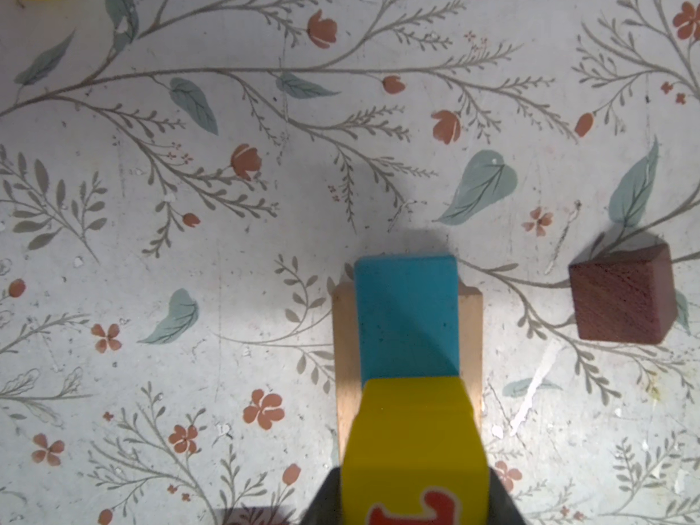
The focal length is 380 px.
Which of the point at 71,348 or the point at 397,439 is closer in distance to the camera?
the point at 397,439

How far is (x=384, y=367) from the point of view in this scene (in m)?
0.112

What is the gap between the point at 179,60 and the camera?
0.156 meters

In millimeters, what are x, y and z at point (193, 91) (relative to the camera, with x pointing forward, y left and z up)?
(156, 56, 60)

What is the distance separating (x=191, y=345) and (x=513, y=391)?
133mm

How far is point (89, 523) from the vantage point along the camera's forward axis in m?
0.185

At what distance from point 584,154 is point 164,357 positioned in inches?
7.24

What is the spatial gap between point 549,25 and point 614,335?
0.111 m

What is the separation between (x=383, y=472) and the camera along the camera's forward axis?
0.072m

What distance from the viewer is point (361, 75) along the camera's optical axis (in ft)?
0.479

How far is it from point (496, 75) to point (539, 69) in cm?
1.7

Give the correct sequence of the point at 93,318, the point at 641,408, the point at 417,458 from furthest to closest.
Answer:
the point at 93,318 > the point at 641,408 > the point at 417,458

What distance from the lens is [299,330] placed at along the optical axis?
0.161 metres

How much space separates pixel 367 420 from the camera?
89mm

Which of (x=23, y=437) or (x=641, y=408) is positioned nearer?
(x=641, y=408)

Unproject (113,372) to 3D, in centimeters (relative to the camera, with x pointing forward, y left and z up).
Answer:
(17.5, 9.4, -4.3)

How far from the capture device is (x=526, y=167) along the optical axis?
140mm
